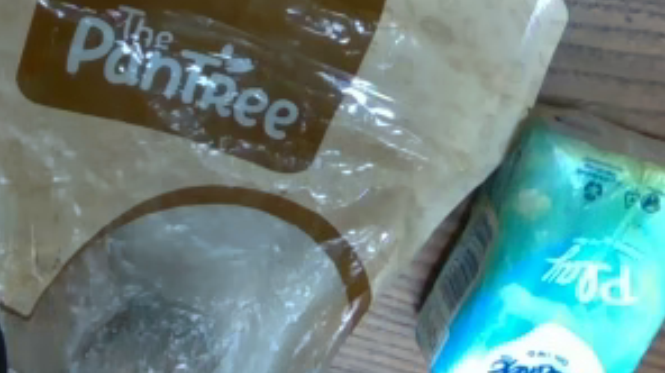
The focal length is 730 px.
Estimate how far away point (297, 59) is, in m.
0.166
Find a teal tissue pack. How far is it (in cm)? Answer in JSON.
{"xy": [598, 205], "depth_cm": 17.1}
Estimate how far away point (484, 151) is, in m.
0.178
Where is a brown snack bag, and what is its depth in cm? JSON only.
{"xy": [223, 70], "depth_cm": 16.6}
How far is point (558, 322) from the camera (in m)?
0.182
